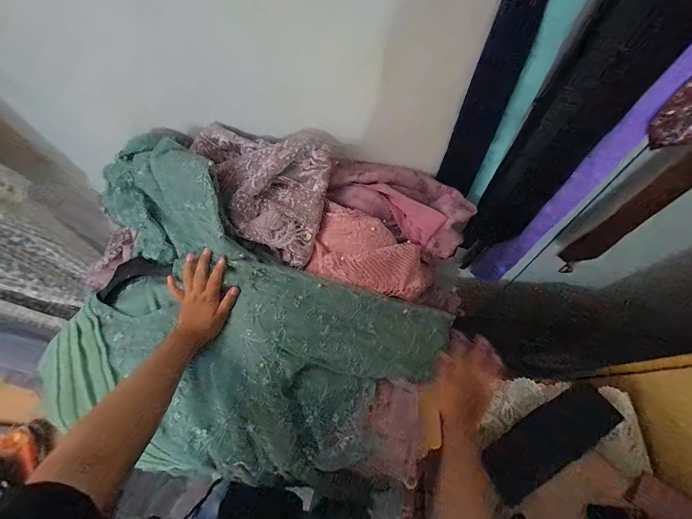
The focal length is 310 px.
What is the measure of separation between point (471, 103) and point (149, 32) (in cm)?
49.6

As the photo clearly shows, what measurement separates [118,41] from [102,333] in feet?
1.51

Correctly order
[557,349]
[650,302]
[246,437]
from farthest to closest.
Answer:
[557,349] → [650,302] → [246,437]

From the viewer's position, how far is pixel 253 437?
1.571 feet

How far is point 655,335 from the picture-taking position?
2.123 feet

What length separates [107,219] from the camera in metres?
0.65

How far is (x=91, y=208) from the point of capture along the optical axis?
0.62 m

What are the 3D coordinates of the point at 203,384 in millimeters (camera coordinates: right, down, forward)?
(-224, 196, 490)

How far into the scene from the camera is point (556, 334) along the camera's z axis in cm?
82.4

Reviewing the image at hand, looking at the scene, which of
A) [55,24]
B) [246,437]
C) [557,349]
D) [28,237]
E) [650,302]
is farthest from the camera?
[557,349]

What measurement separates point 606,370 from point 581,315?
0.13 meters

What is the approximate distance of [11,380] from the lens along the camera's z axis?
1.25m

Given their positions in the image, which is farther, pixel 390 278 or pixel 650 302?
pixel 650 302

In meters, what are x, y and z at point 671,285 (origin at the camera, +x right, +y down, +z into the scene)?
(0.647, 0.052, 0.638)

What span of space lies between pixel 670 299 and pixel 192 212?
900 millimetres

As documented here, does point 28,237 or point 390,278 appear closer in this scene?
point 390,278

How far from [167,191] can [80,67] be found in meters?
0.19

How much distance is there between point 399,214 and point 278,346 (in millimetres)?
274

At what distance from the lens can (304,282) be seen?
0.48 metres

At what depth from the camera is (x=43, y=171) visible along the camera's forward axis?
528 millimetres

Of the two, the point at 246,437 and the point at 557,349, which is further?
the point at 557,349

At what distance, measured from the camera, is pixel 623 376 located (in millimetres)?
732

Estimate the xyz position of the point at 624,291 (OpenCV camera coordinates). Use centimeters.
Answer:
(62.1, 7.2, 71.3)
